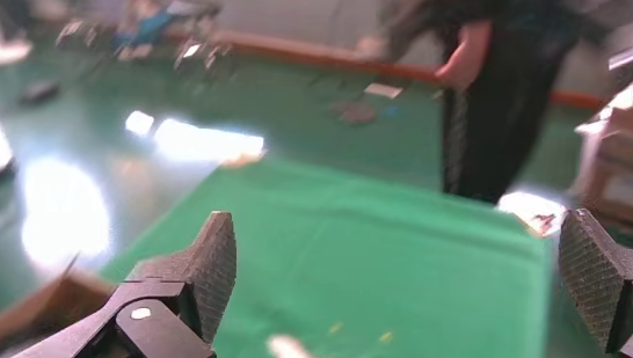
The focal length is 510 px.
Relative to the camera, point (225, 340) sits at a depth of 0.643 meters.
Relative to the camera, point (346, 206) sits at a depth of 0.860 meters.
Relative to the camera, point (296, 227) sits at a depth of 0.820 meters.
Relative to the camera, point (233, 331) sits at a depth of 0.653 meters.
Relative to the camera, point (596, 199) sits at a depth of 1.837 meters.
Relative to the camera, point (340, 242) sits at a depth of 0.786 meters.
